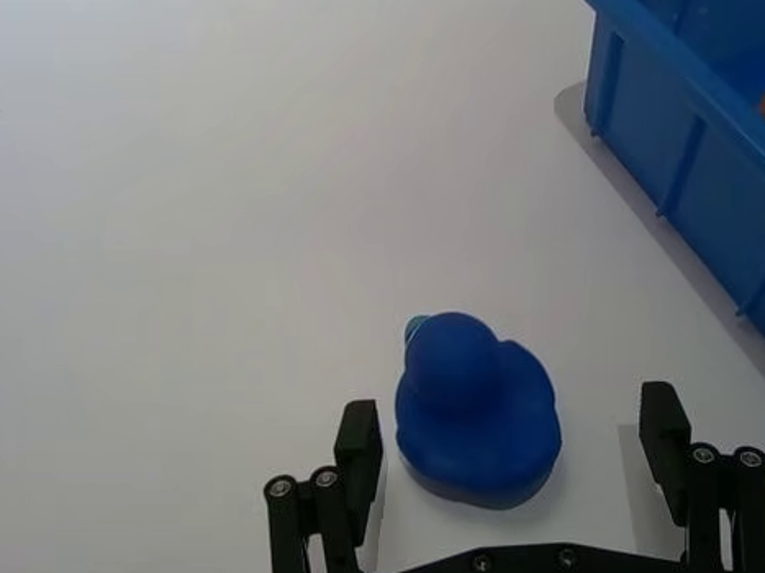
Tell me the width of the blue duck toy at (480, 437) in the real world. (in millimetres)
Measured across, the blue duck toy at (480, 437) comes to 44 millimeters.
Depth reading at the blue duck toy at (480, 437)? (in millimetres)
The blue duck toy at (480, 437) sits 166 millimeters from the camera.
